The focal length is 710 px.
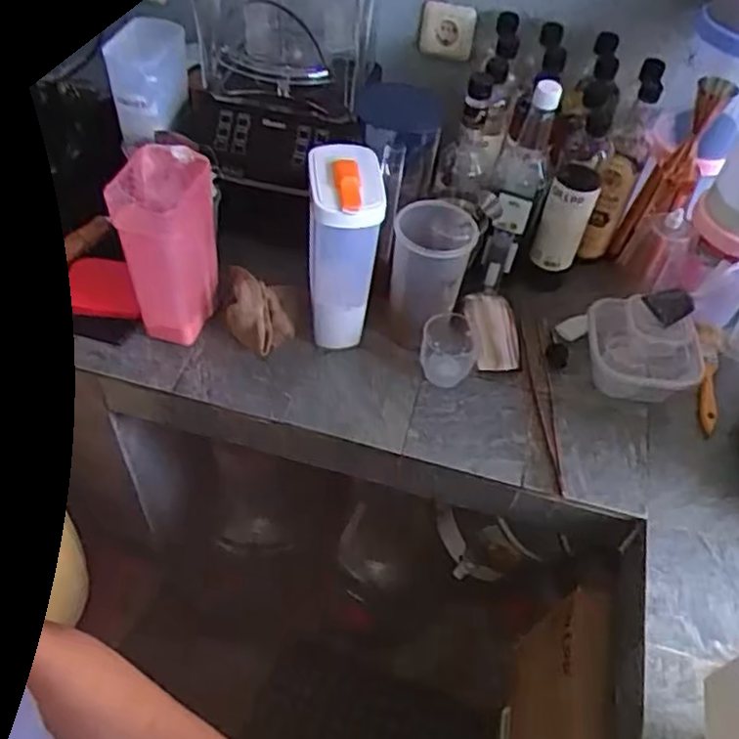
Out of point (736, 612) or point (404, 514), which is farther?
point (404, 514)

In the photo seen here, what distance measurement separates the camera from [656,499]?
0.834m

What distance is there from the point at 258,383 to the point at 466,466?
0.280m

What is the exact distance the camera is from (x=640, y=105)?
0.935 meters

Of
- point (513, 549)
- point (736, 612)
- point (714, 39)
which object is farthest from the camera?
point (513, 549)

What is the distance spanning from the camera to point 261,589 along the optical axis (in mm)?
1341

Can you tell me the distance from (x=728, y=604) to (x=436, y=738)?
0.809m

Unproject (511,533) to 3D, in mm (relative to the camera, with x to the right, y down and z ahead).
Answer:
(250, 287, 1241)

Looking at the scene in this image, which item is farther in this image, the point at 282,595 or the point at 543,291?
the point at 282,595

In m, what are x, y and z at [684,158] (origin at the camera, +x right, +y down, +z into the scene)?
(0.425, -0.284, 0.954)

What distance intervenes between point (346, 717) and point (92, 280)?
102.0cm

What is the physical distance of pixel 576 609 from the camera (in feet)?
3.301

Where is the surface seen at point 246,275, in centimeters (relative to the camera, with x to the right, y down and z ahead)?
(-15.3, -11.8, 88.2)

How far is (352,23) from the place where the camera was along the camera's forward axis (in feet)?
2.664

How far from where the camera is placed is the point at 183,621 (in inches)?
53.26

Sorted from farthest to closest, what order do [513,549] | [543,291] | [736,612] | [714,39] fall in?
[513,549] → [543,291] → [714,39] → [736,612]

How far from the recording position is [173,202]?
33.37 inches

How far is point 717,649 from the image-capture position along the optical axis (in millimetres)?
732

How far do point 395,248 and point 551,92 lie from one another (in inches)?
10.10

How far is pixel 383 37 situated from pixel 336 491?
746 mm

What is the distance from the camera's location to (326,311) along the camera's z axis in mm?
903

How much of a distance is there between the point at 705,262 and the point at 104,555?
96.0 centimetres
